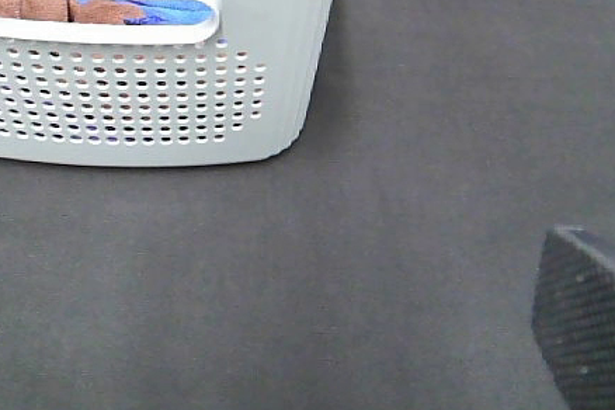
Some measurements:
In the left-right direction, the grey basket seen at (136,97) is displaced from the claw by 6.0 cm to the left.
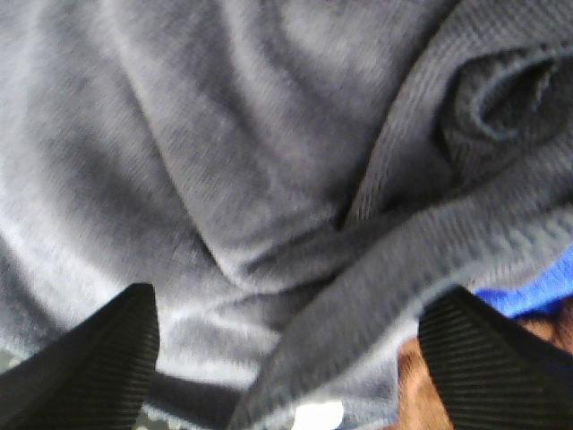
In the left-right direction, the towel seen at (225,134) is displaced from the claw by 1.6 cm to the left.
